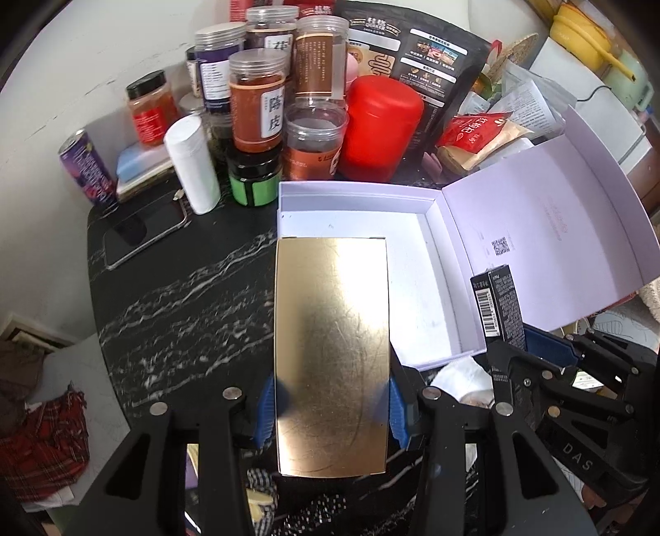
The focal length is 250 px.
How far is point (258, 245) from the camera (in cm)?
30.3
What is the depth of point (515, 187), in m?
0.24
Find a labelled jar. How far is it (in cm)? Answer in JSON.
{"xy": [258, 69], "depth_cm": 17.1}
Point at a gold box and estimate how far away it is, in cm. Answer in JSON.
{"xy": [331, 283], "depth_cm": 9.4}
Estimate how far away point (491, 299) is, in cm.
13.1
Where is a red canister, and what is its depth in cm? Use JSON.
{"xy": [386, 110], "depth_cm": 24.3}
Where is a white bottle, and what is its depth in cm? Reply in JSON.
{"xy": [186, 146], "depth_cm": 20.4}
